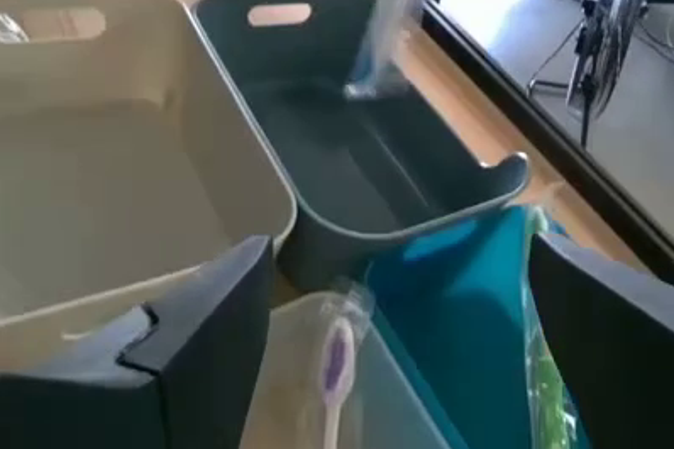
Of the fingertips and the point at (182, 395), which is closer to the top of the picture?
the fingertips
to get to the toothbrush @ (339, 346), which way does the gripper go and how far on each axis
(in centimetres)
1.8 to the left, then 8.6 down, then 7.6 forward
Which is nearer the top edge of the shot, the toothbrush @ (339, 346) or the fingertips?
the fingertips
